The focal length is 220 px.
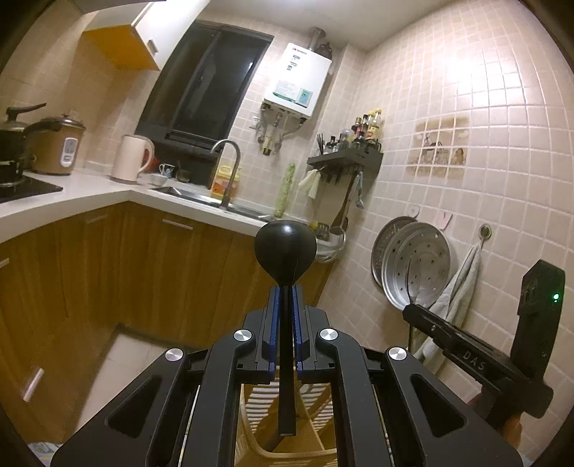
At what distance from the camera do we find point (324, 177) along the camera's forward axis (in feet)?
4.425

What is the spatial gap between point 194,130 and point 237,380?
1618 mm

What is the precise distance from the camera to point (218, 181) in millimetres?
1331

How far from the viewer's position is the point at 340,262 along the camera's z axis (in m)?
1.052

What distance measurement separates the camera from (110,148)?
936 millimetres

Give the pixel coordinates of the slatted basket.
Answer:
(273,406)

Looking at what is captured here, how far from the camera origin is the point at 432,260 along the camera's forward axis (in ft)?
1.818

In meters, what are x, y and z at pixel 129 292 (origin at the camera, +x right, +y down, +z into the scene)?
(-0.791, 0.272, 0.875)

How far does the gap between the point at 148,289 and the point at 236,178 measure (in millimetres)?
871

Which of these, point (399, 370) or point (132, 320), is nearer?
point (399, 370)

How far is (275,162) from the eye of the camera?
1.462 metres

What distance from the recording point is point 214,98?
129.1 cm

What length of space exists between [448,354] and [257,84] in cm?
168.6

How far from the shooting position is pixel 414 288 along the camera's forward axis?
1.948 ft

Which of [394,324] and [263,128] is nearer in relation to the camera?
[394,324]

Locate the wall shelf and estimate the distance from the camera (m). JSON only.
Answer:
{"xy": [346, 158], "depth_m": 0.892}

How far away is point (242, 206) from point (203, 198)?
0.983 feet

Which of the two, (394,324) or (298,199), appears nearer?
(394,324)

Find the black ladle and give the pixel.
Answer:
(285, 248)

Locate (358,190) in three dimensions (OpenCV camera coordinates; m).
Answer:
(0.316, -0.212, 0.923)
